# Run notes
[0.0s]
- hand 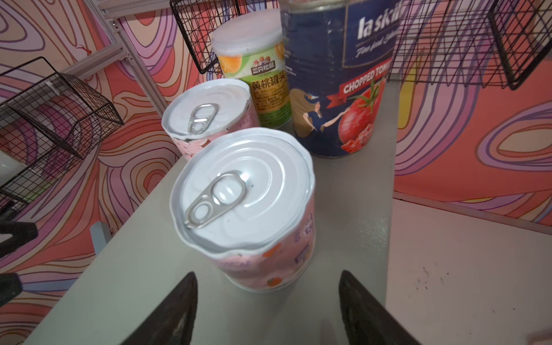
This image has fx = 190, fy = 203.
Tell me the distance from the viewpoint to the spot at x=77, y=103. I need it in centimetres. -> Around 51.2 cm
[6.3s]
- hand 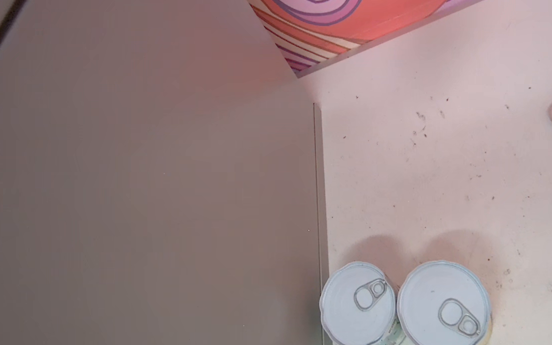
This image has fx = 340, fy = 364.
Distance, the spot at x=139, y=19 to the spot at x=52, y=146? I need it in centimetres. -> Around 10.9 cm
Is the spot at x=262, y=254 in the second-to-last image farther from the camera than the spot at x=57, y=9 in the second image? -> No
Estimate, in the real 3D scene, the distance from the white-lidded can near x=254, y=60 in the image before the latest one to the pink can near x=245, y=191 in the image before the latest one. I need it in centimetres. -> Around 12.2 cm
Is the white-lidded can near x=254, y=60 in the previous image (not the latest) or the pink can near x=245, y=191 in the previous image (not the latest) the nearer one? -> The pink can
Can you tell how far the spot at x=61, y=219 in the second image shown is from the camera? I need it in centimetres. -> Around 16.3 cm
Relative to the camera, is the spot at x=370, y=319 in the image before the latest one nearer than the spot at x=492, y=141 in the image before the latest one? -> Yes
